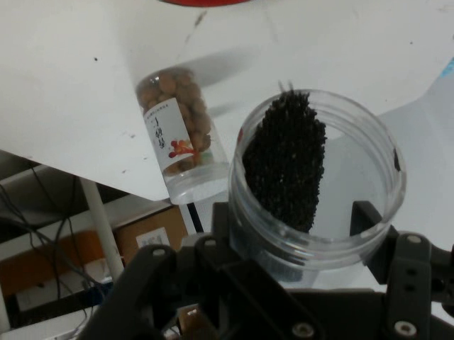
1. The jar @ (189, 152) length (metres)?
Roughly 0.130 m at its longest.
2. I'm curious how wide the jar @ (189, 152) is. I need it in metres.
My estimate is 0.060 m.
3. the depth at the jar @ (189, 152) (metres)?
About 0.385 m.
